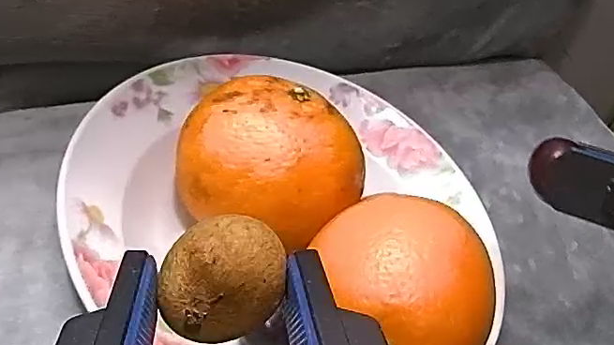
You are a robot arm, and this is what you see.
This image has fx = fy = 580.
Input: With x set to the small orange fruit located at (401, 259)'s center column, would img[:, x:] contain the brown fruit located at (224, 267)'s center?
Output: No
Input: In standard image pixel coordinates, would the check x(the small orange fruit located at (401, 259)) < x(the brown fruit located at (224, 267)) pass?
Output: No
